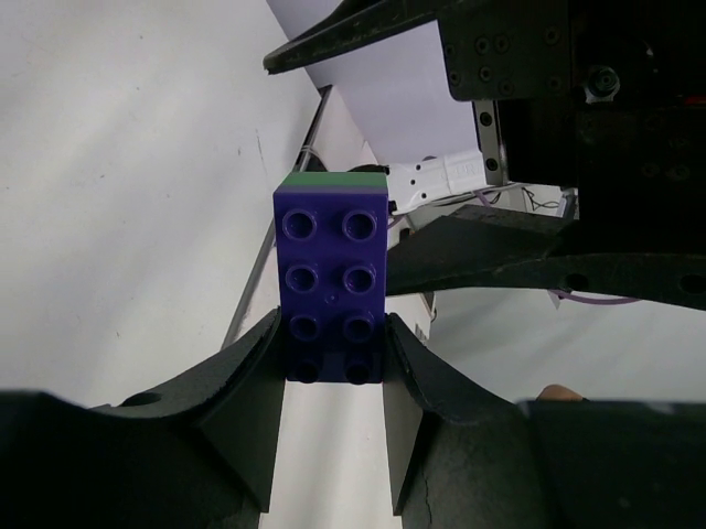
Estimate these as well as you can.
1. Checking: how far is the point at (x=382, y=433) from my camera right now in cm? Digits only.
78.1
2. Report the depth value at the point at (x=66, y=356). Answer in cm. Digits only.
32.0
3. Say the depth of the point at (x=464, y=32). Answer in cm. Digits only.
15.4
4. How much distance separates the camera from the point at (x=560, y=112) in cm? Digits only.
16.2
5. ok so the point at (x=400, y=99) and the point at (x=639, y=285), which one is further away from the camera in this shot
point at (x=400, y=99)
